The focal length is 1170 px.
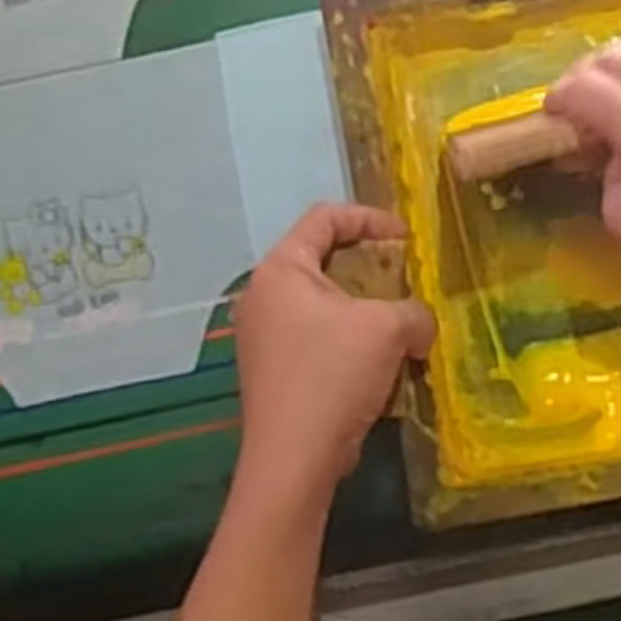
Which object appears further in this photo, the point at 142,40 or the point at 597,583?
the point at 142,40

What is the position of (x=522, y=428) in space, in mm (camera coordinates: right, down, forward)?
(105, 58, 575)

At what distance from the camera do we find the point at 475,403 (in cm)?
57.9

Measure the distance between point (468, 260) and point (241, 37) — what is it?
0.166 meters

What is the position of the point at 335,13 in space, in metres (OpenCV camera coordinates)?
(0.012, -0.145, 0.565)

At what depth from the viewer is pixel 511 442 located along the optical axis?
0.574m

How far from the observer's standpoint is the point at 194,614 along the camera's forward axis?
0.459 meters

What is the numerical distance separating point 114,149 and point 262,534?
0.249 metres

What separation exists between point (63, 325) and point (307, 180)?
14.7 cm

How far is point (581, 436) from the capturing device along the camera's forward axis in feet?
1.870

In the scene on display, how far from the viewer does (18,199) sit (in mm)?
624

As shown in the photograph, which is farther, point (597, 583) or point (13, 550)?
point (13, 550)

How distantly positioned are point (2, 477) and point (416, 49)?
0.305 meters

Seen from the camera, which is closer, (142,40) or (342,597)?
(342,597)

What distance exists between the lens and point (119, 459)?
0.626 metres

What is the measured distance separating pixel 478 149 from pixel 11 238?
266mm

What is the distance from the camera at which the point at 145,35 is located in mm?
626

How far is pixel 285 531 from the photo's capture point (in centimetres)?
46.0

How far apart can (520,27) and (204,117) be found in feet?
0.559

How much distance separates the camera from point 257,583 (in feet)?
1.487

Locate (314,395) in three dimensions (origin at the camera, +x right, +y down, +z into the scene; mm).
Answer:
(2, 34, 472)
